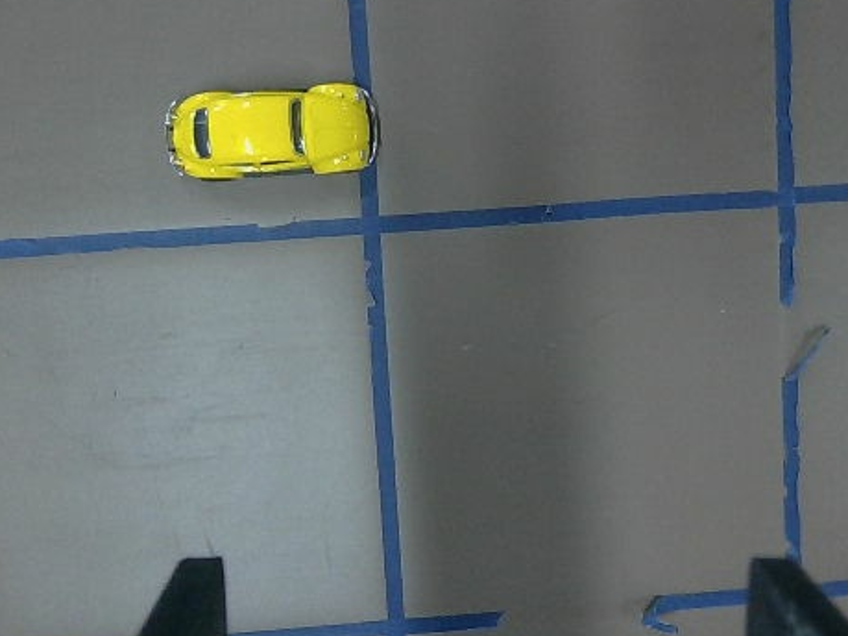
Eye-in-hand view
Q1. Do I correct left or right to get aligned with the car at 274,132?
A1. left

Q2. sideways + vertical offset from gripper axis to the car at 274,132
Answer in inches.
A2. left: 3.4 in, then up: 3.8 in

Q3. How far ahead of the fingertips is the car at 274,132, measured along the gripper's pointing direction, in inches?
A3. approx. 11.6 in

